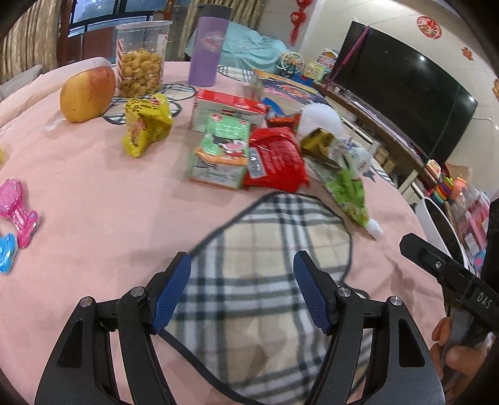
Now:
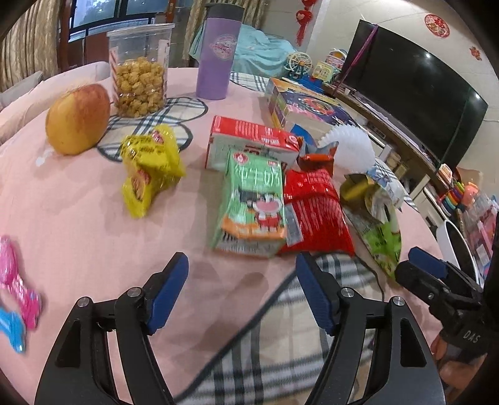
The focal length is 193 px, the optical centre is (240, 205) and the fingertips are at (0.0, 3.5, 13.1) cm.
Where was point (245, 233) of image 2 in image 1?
[213, 158]
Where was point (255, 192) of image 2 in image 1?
[225, 138]
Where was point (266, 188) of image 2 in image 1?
[235, 136]
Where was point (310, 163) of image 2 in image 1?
[276, 124]
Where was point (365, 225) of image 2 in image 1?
[327, 174]
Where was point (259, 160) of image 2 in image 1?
[232, 119]
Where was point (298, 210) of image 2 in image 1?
[260, 152]
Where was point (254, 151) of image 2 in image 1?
[228, 114]
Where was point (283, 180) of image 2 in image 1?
[249, 132]
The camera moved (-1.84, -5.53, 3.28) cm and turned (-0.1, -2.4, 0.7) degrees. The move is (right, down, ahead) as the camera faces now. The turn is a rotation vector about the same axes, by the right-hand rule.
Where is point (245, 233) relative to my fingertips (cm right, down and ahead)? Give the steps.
In image 1: (213, 158)
Lens distortion: small
With the camera's turn undone = (213, 158) rotated by (0.1, 2.4, -0.7) degrees = (221, 158)
Disparity in y = 158 - 233 = -75 px
Pixels from centre = 158 - 205 = -47 px
Depth = (focal length · move down - pixels from centre · move ahead) / disparity = (193 · (-5.53) - (-47) · 3.28) / (-75) = (-1067.29 - (-154.16)) / (-75) = -913.13 / (-75) = 12.2 cm
Right of the camera = (x - centre x) · depth / focal length = (245 - 240) · 12.2 / 193 = 0.3 cm
Down from the camera = (y - centre y) · depth / focal length = (233 - 205) · 12.2 / 193 = 1.8 cm
From the fingertips = (right, down, depth) - fingertips = (0.3, 1.8, 12.2) - (0.0, 3.5, 13.1) = (0.3, -1.7, -0.9) cm
Would closing now pinch that exact spot? no
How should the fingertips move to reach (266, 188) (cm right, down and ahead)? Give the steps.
In image 1: (235, 136)
Lens distortion: too large to triangulate
Depth ≈ 14.9 cm
Right of the camera = (x - centre x) · depth / focal length = (266 - 240) · 14.9 / 193 = 2.0 cm
Down from the camera = (y - centre y) · depth / focal length = (188 - 205) · 14.9 / 193 = -1.3 cm
From the fingertips = (right, down, depth) - fingertips = (2.0, -1.3, 14.9) - (0.0, 3.5, 13.1) = (2.0, -4.8, 1.8) cm
Would closing now pinch that exact spot? no
